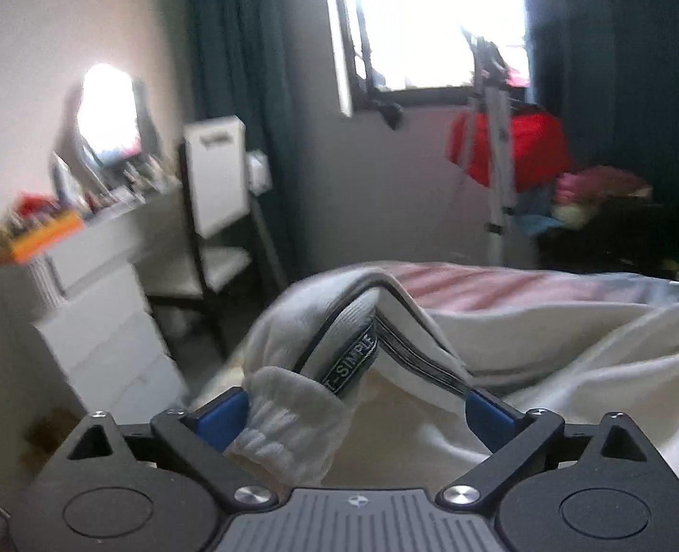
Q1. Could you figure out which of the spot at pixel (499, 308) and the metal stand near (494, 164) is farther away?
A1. The metal stand near (494, 164).

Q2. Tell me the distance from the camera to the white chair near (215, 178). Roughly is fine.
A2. Roughly 111 cm.

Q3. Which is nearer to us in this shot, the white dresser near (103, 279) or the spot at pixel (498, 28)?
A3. The white dresser near (103, 279).

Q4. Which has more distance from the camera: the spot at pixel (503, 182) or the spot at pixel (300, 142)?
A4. The spot at pixel (300, 142).

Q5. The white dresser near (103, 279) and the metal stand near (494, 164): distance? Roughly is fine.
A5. Roughly 111 cm.

